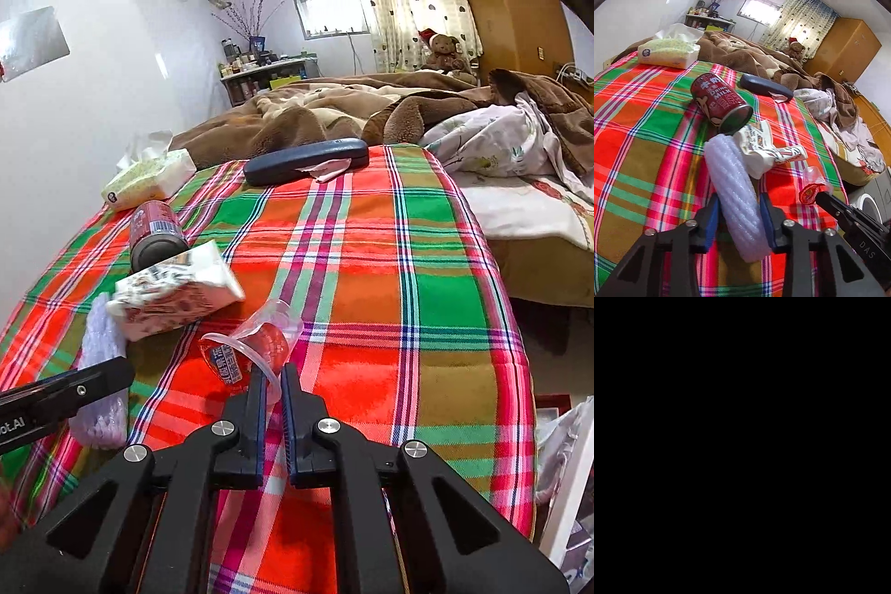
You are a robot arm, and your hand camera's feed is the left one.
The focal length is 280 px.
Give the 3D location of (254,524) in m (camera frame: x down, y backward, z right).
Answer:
(0.099, -0.092, -0.016)

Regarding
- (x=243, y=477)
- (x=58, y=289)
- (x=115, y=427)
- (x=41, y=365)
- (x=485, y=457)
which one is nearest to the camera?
(x=243, y=477)

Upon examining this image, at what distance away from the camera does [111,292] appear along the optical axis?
230mm

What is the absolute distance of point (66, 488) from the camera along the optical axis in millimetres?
102

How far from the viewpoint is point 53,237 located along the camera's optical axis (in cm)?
84.3

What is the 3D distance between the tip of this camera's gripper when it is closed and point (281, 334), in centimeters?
2.3

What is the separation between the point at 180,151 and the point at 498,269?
44.1cm

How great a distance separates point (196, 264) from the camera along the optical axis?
15.6cm

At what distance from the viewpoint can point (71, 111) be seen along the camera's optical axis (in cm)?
75.6

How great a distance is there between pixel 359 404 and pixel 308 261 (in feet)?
0.357

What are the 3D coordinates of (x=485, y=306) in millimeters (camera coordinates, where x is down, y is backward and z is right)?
(5, -143, 115)

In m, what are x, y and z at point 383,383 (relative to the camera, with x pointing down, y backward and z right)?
(0.042, -0.128, 0.043)

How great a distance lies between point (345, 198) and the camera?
251mm

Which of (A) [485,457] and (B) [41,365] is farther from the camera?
(B) [41,365]

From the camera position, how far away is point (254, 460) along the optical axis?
0.218ft

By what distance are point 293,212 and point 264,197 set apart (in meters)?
0.053

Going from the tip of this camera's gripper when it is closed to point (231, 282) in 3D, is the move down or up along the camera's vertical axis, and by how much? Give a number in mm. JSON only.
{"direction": "up", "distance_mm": 47}

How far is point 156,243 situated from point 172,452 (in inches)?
6.55

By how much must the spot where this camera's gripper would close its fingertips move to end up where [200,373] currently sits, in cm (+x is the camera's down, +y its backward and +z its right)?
(0.5, -2.4, -4.3)

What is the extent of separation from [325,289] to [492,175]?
1.750ft

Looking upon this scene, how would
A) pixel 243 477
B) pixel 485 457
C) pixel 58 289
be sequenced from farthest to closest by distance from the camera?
pixel 58 289
pixel 485 457
pixel 243 477

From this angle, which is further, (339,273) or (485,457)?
(339,273)

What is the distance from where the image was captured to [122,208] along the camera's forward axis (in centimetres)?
37.7

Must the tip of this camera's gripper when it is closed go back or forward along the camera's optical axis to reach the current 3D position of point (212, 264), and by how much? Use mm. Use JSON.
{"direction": "forward", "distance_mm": 24}

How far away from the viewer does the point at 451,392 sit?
0.380ft

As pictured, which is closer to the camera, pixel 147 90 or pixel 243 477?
pixel 243 477

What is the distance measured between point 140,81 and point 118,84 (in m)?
0.175
